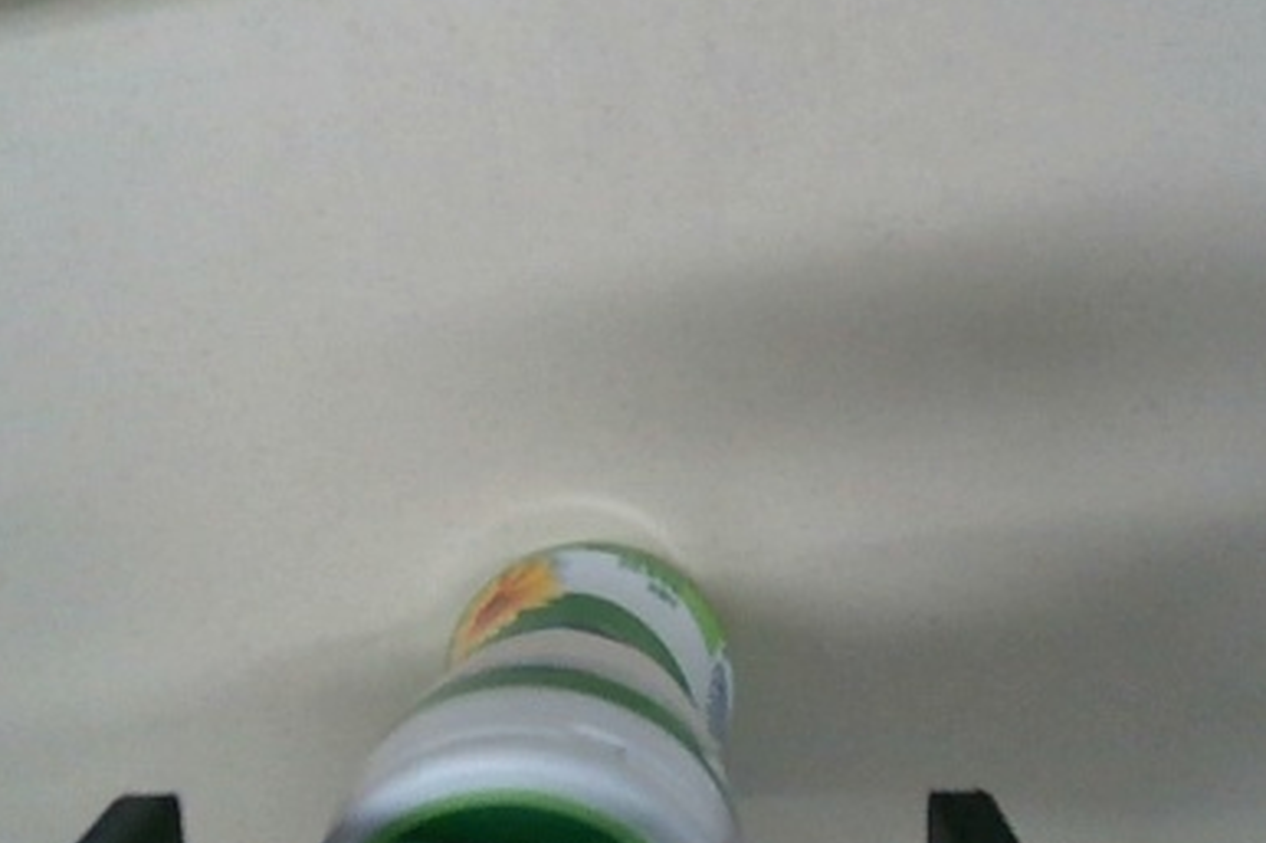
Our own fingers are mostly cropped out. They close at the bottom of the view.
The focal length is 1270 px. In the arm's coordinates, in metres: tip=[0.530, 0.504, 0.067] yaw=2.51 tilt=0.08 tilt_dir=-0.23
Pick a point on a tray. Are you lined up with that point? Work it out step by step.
Tray: pixel (1149, 172)
Spot straight below the gripper: (562, 803)
Gap right in the picture ~ 0.089 m
Gap up in the picture ~ 0.075 m
Picture right, in the arm's axes = (cos(yaw), sin(yaw)) = (cos(2.51), sin(2.51)) = (-0.807, 0.590)
Picture up, in the arm's axes = (-sin(yaw), cos(yaw)) = (-0.590, -0.807)
Move = gap right * picture right + gap up * picture up = 0.089 * (-0.807, 0.590) + 0.075 * (-0.590, -0.807) = (-0.116, -0.008) m
Goal = tip + move = (0.530, 0.504) + (-0.116, -0.008) = (0.414, 0.496) m
Length of the move = sqrt((-0.116)**2 + (-0.008)**2) = 0.116 m
Lined up (within 0.02 m)? 0.116 >= 0.02, so no
